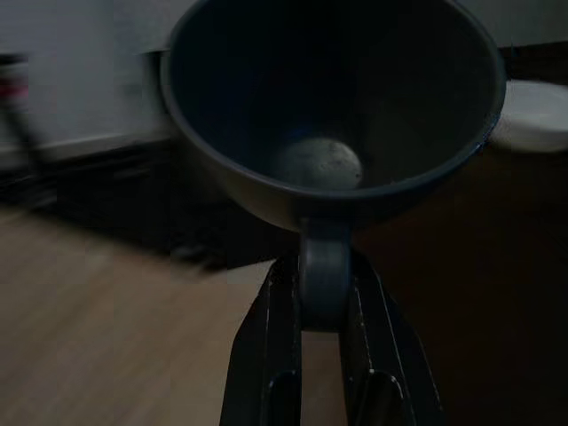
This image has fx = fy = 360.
### Of the two, pixel (x=332, y=311) and pixel (x=454, y=32), which one is farther back? Reply in plain English.
Of pixel (x=332, y=311) and pixel (x=454, y=32), the one sitting further away is pixel (x=454, y=32).

### Of the two, pixel (x=220, y=26) and pixel (x=335, y=266), which one is farther back? Reply in plain English.
Of pixel (x=220, y=26) and pixel (x=335, y=266), the one sitting further away is pixel (x=220, y=26).

### Of the two, pixel (x=248, y=180) and pixel (x=473, y=65), which one is farther back? Reply in plain English.
Of pixel (x=248, y=180) and pixel (x=473, y=65), the one sitting further away is pixel (x=473, y=65).

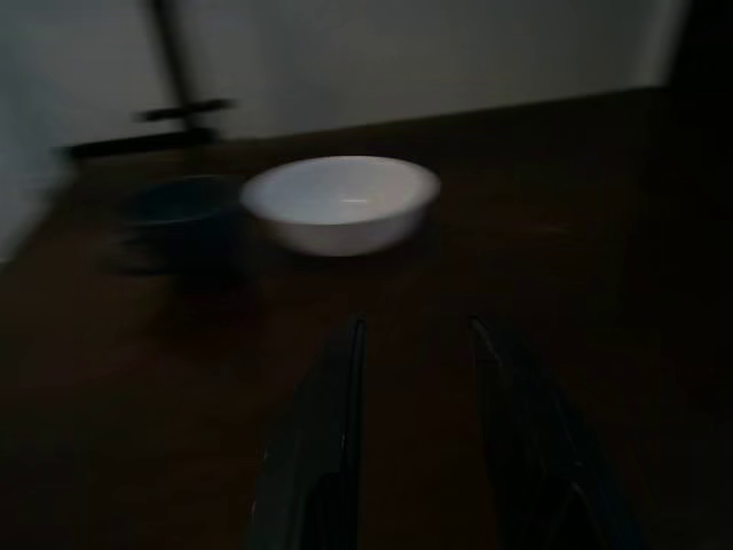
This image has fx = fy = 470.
### Of the two, pixel (x=292, y=463) and pixel (x=483, y=368), which one is farther back? Reply in plain English.
Of pixel (x=292, y=463) and pixel (x=483, y=368), the one sitting further away is pixel (x=483, y=368).

### Of the two, pixel (x=379, y=274) and pixel (x=115, y=356), which one is farther back? Reply in plain English.
Of pixel (x=379, y=274) and pixel (x=115, y=356), the one sitting further away is pixel (x=379, y=274).

### Of the two, pixel (x=495, y=309) and pixel (x=300, y=484), which one is farther back? Reply in plain English.
Of pixel (x=495, y=309) and pixel (x=300, y=484), the one sitting further away is pixel (x=495, y=309).

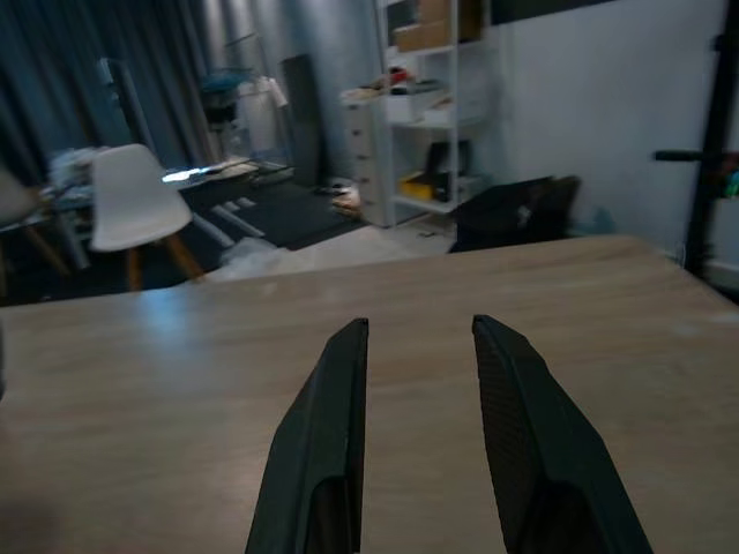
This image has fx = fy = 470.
### Of the two, pixel (x=572, y=404) and pixel (x=590, y=316), which one is farther back? Reply in plain English.
Of pixel (x=572, y=404) and pixel (x=590, y=316), the one sitting further away is pixel (x=590, y=316).

### Of the two, pixel (x=299, y=297) and pixel (x=584, y=347), which one is farther back? Reply in plain English.
Of pixel (x=299, y=297) and pixel (x=584, y=347), the one sitting further away is pixel (x=299, y=297).

